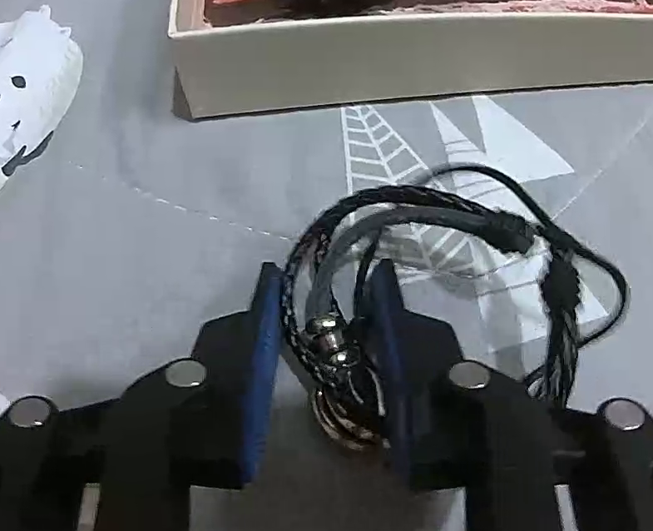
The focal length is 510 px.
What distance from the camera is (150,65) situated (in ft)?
0.537

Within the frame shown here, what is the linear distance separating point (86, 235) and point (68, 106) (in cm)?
5.4

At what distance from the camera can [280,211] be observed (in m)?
0.140

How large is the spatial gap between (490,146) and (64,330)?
134 millimetres

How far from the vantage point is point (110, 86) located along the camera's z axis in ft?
0.523

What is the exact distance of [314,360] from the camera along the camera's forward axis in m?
0.115

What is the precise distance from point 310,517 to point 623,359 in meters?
0.087

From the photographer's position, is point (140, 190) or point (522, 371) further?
point (140, 190)

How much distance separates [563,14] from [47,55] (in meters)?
0.186

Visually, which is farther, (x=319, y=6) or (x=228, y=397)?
(x=319, y=6)

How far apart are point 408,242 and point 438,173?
1.00 inches

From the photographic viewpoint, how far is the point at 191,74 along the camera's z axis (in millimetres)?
137

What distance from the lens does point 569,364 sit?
0.118m

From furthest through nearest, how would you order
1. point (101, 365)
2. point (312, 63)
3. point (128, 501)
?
point (312, 63), point (101, 365), point (128, 501)

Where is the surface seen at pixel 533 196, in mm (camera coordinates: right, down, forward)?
(61, -19, 142)

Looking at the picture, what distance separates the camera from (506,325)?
12.6cm

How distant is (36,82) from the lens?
0.522ft

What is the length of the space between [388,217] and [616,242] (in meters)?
0.070

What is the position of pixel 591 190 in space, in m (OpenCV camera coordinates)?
(0.082, -0.020, 0.143)

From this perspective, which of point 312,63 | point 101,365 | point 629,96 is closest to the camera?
point 101,365

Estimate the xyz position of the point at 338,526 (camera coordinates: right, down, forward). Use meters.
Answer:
(0.003, 0.059, 0.105)

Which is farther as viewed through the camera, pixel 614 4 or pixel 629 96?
pixel 614 4

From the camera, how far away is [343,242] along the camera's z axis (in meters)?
0.134
